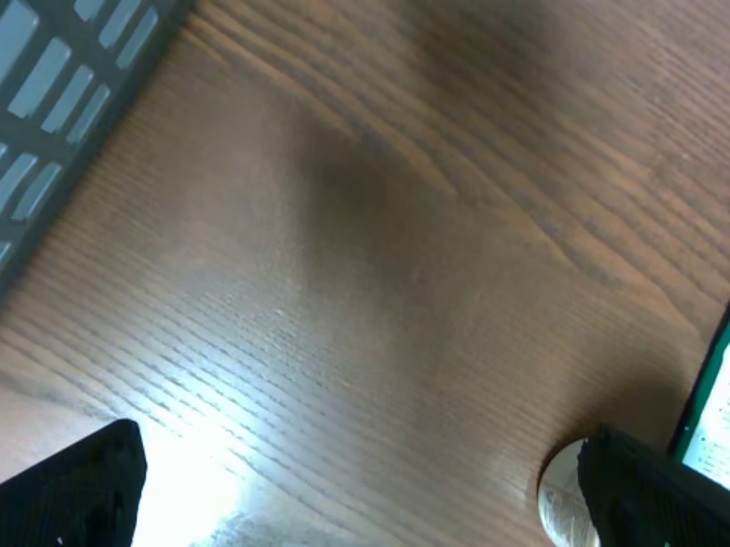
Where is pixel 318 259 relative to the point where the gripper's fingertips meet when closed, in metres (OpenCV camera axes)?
(-0.022, -0.041, 0.160)

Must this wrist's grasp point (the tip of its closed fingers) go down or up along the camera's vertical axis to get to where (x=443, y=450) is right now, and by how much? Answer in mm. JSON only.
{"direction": "down", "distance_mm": 60}

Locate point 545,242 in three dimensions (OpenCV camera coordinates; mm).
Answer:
(98, -17, 269)

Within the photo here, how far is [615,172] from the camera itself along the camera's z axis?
274mm

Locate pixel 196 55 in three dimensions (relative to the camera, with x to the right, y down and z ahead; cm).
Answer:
(-8.5, -11.1, 24.9)

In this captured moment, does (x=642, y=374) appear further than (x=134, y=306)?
Yes

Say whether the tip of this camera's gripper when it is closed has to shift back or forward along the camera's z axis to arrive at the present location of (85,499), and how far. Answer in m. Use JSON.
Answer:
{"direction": "back", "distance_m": 0.018}

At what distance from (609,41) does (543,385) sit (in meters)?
0.19

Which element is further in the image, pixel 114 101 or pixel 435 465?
pixel 435 465

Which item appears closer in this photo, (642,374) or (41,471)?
(41,471)

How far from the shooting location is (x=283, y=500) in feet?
0.83

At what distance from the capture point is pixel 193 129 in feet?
0.81

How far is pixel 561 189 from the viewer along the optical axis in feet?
0.89

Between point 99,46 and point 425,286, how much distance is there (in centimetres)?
17.7

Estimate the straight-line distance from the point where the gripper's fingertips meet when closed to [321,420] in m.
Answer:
0.17

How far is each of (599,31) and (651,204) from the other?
0.10 metres

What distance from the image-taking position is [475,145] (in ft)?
0.87

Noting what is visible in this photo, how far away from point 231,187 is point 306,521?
6.96 inches

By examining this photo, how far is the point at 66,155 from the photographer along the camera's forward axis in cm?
19.5

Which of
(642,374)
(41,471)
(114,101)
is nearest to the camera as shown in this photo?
(41,471)

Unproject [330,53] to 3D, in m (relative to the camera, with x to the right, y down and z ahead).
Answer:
(-0.018, -0.114, 0.256)

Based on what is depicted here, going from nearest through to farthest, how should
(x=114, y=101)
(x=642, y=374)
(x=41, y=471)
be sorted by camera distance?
(x=41, y=471) → (x=114, y=101) → (x=642, y=374)

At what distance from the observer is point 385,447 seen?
0.26 meters

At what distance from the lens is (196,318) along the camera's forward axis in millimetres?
249

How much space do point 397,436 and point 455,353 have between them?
53 mm

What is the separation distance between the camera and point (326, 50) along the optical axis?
25.6 centimetres

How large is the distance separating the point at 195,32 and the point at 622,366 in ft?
0.95
